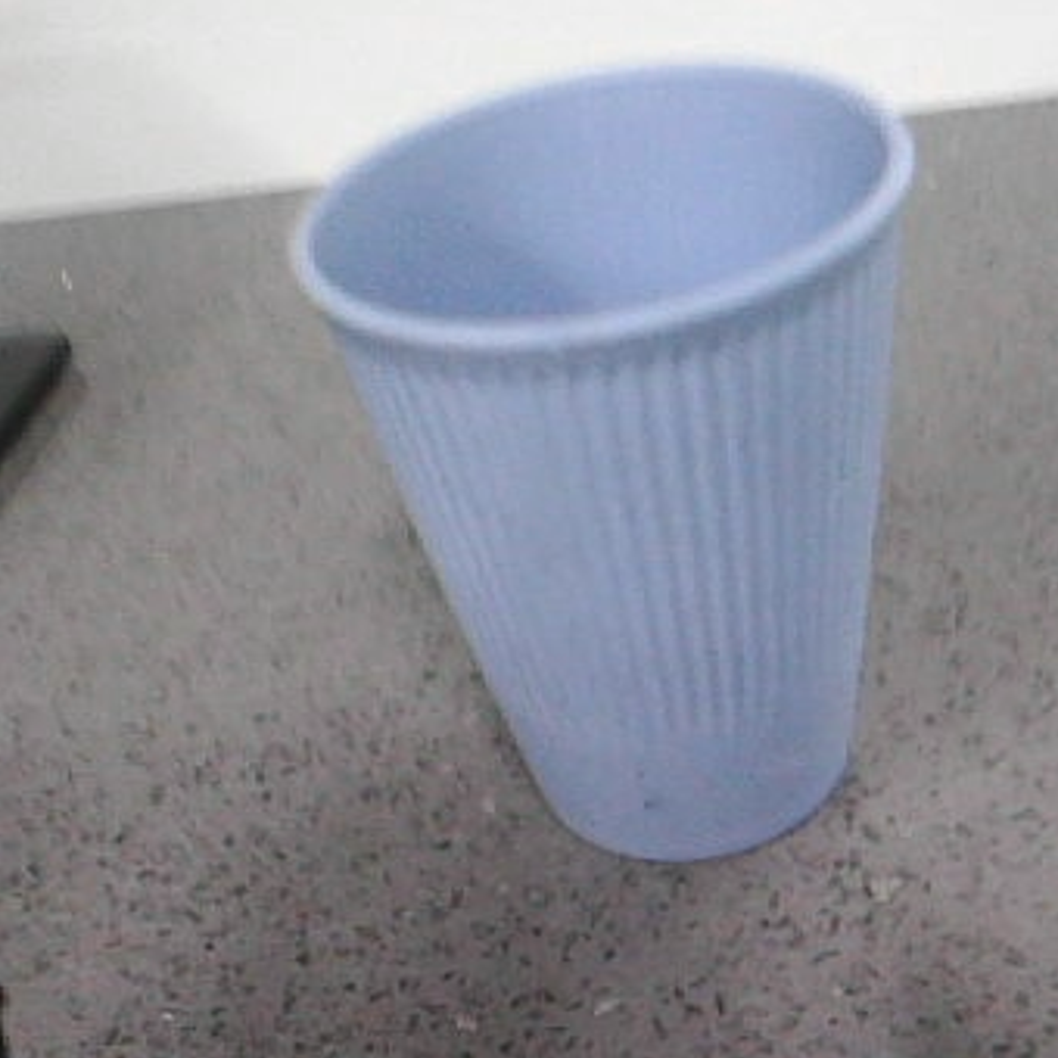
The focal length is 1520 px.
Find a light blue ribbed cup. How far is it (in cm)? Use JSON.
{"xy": [627, 468], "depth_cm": 18.7}
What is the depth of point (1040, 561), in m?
0.30
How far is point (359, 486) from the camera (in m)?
0.36
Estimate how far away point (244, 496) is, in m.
0.36
